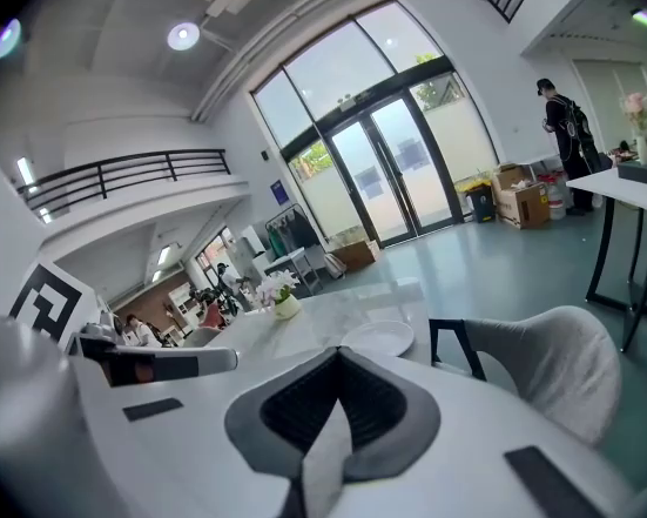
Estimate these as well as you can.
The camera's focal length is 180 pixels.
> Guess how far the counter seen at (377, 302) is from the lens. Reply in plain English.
Somewhere near 0.52 m.
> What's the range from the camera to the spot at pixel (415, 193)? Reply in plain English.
2.65 m or so.
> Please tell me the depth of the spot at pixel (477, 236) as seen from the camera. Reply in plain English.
The spot at pixel (477, 236) sits about 1.83 m away.
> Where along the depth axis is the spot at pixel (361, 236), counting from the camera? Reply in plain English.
It's 3.33 m away.
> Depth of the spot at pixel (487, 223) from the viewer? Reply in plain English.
About 1.95 m.
